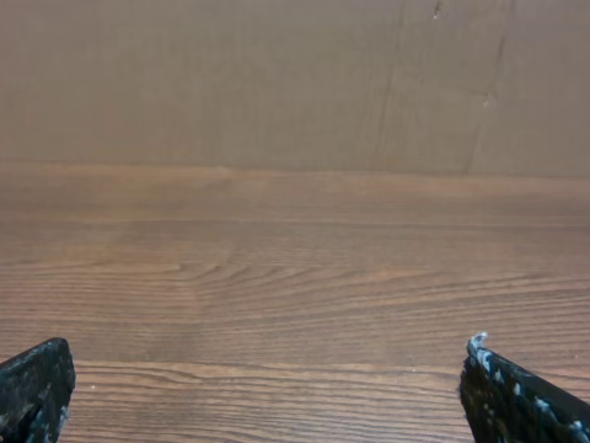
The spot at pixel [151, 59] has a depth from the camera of 543 millimetres.
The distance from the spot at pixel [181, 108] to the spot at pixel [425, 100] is 357 millimetres.
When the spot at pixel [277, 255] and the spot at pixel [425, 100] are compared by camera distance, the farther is the spot at pixel [425, 100].
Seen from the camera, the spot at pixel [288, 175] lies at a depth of 602 millimetres.
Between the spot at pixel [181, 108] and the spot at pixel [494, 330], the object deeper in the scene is the spot at pixel [181, 108].
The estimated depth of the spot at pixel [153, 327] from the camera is 323 millimetres.
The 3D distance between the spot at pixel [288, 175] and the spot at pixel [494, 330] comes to 351 millimetres.
